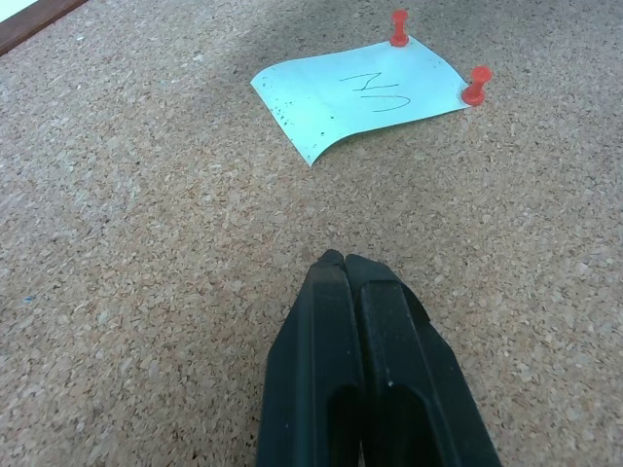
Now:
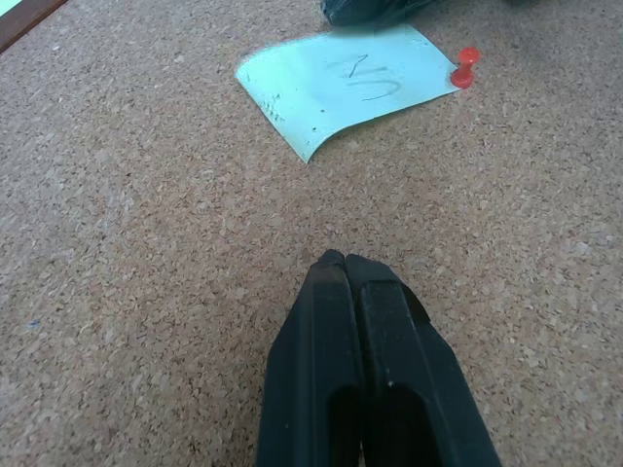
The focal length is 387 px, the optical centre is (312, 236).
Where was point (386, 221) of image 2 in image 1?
[388, 227]
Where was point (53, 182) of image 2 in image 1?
[63, 164]
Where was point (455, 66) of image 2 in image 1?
[466, 84]
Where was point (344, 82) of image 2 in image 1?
[355, 94]
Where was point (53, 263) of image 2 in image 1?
[54, 241]
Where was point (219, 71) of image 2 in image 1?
[236, 72]
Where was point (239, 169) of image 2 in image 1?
[247, 166]
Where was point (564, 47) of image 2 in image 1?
[574, 75]
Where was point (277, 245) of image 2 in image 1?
[278, 242]
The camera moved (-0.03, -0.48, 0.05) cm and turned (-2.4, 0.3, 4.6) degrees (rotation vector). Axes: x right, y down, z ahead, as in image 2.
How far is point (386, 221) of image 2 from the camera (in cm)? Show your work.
Match in image 1: (388, 227)
Lens distortion: small
Corrected for the turn = (388, 227) rotated by (2.4, -0.3, -4.6) degrees = (384, 205)
Shift in y = 205 − 221 = -16 px
Pixels from centre = 205 − 236 = -31 px
Depth = (focal length × move down − pixels from centre × move ahead) / shift = (387 × (-0.48) − (-31) × 0.05) / (-16) = (-185.76 − (-1.55)) / (-16) = -184.21 / (-16) = 11.5 cm
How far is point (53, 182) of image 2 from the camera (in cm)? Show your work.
Match in image 1: (63, 164)
Lens distortion: small
Corrected for the turn = (63, 164) rotated by (2.4, -0.3, -4.6) degrees = (53, 167)
Shift in y = 167 − 182 = -15 px
Pixels from centre = 167 − 236 = -69 px
Depth = (focal length × move down − pixels from centre × move ahead) / shift = (387 × (-0.48) − (-69) × 0.05) / (-15) = (-185.76 − (-3.45)) / (-15) = -182.31 / (-15) = 12.2 cm
